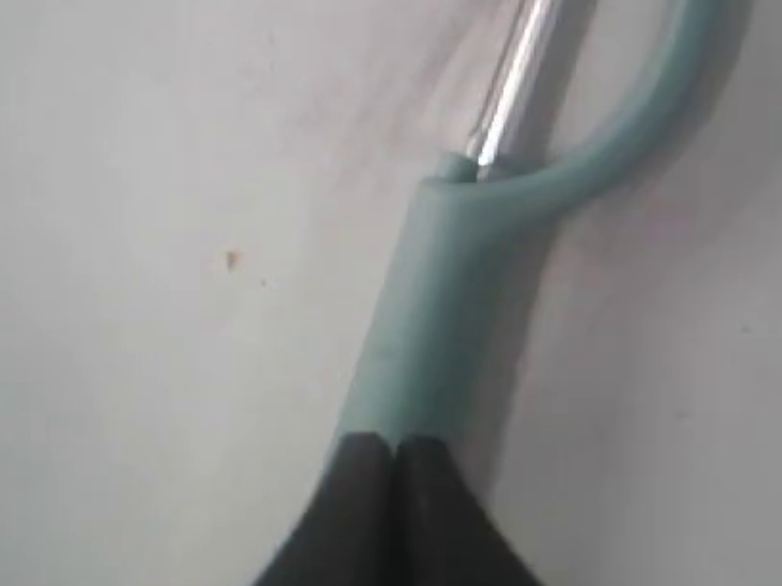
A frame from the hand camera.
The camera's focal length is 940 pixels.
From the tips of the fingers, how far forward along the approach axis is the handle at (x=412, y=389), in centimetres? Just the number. 3.4
